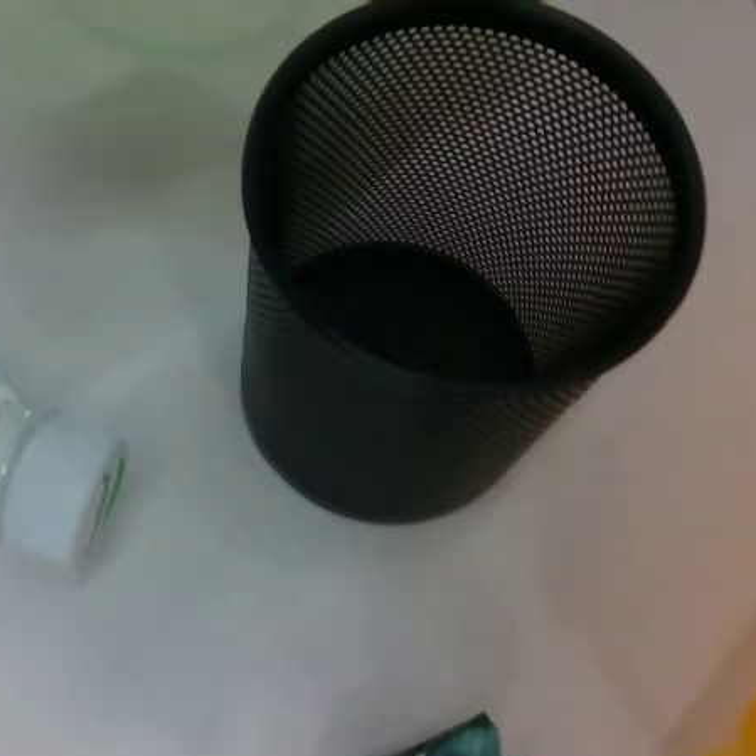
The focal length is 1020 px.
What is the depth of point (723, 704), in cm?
25.6
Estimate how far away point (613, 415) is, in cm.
28.1
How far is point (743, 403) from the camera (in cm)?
28.4
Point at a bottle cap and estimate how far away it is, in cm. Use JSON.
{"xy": [66, 479], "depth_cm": 22.3}
